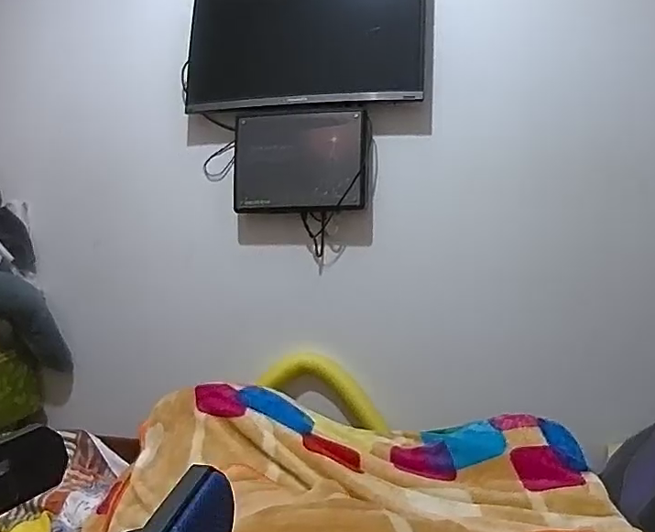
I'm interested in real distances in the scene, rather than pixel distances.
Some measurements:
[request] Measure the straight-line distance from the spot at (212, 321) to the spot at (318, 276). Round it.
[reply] 38 centimetres
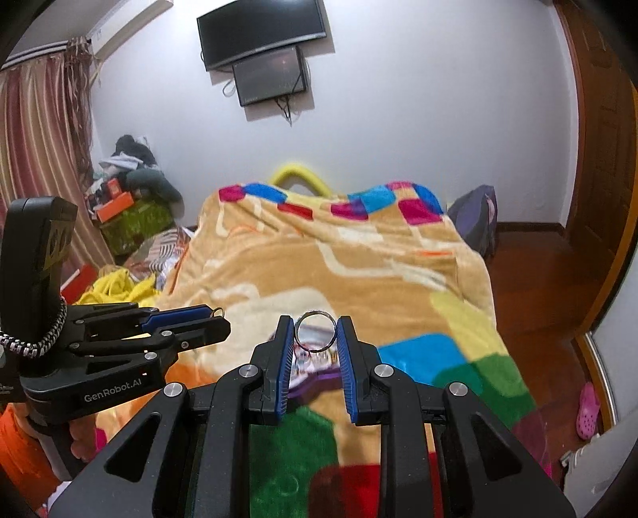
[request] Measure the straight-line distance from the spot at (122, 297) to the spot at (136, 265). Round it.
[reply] 47 centimetres
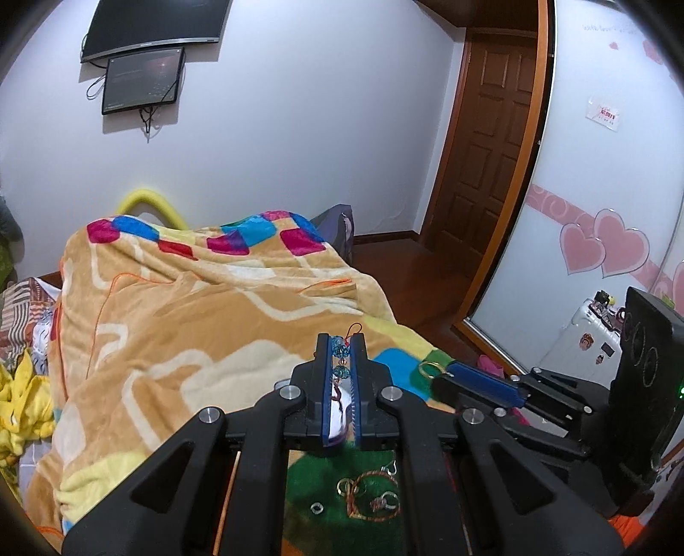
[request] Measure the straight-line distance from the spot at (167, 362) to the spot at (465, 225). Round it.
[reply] 201 centimetres
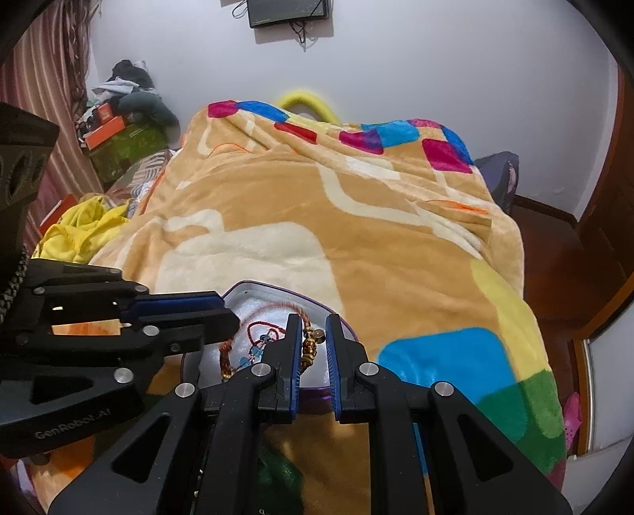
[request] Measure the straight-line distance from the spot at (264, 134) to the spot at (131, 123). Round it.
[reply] 132 centimetres
